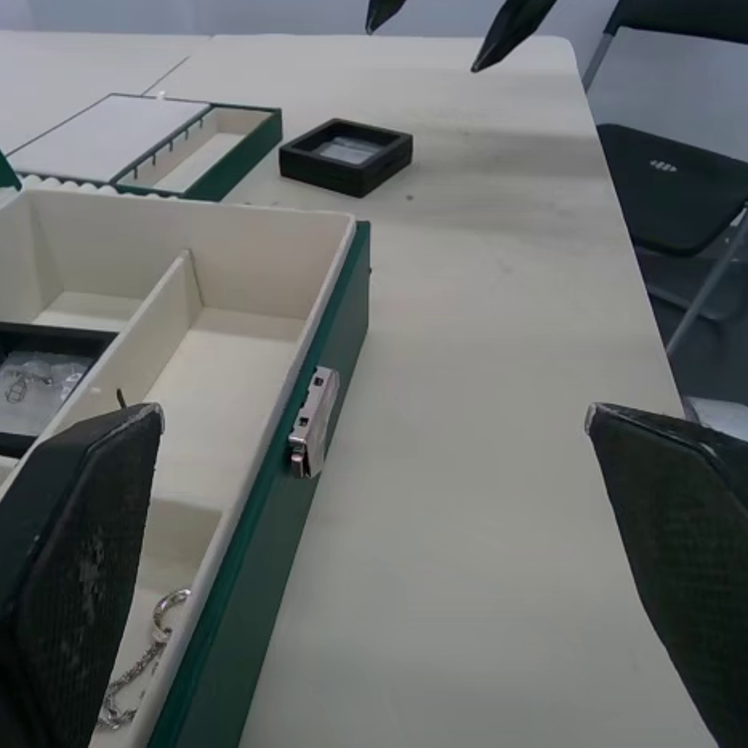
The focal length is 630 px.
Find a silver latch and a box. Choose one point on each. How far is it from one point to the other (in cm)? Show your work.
Silver latch: pixel (308, 439), depth ≈ 17.6 cm
Box: pixel (148, 146), depth ≈ 42.8 cm
Offset in the image plane ≈ 20.3 cm
Depth offset = 42.8 − 17.6 = 25.2 cm
Straight-line distance = √(offset in the image plane² + depth offset²) = √(20.3² + 25.2²) = 32.4 cm
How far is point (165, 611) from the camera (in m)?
0.188
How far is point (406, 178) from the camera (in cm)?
42.3
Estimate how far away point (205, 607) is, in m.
0.138
